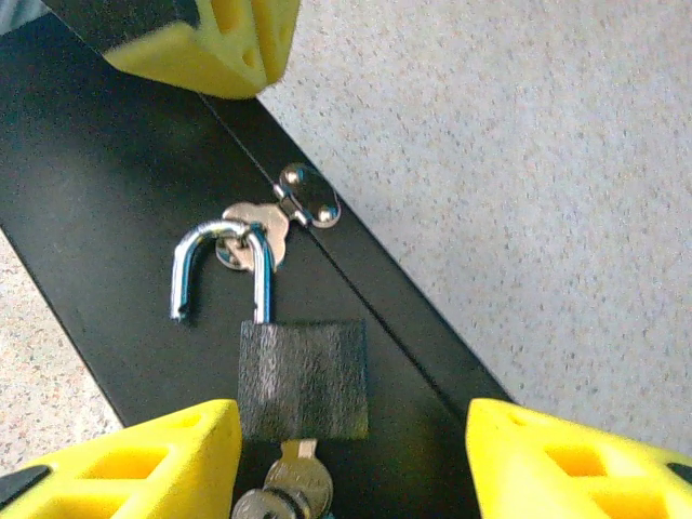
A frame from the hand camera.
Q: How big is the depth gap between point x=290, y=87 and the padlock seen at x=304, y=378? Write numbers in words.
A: Two hundred fifty-six millimetres
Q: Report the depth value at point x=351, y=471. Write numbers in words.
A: One hundred eight millimetres
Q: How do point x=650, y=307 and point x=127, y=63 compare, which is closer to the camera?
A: Point x=127, y=63
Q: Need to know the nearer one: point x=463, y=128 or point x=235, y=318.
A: Point x=235, y=318
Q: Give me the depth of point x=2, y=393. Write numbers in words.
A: Two hundred sixty-seven millimetres
